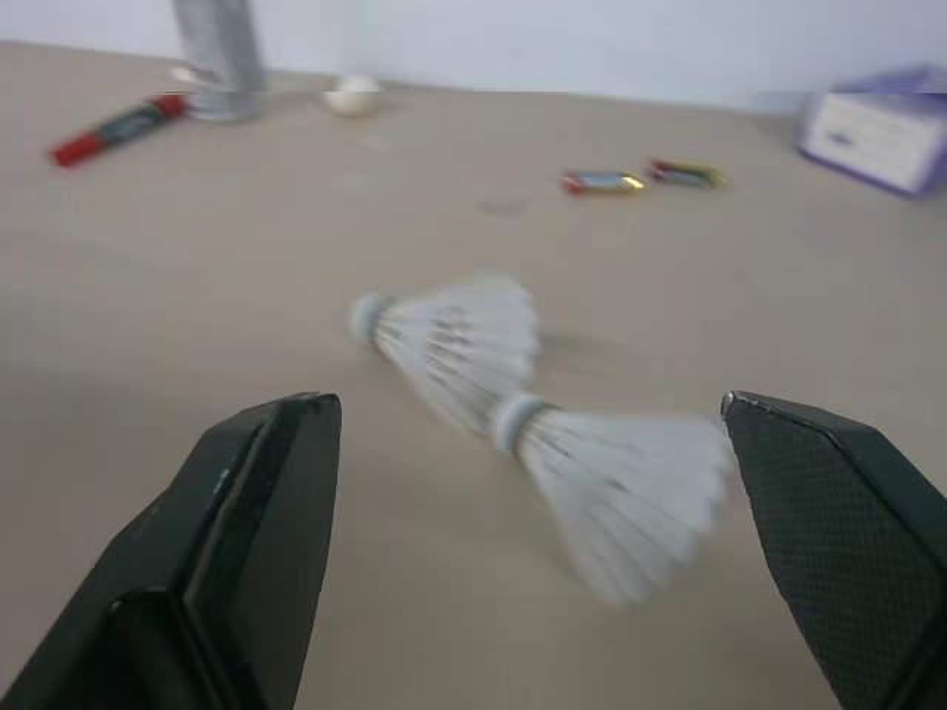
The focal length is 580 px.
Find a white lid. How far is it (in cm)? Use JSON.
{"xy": [518, 407], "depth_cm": 22.7}
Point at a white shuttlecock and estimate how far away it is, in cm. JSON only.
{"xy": [632, 484], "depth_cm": 18.8}
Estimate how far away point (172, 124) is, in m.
0.50
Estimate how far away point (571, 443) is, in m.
0.21
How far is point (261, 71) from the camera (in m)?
0.50
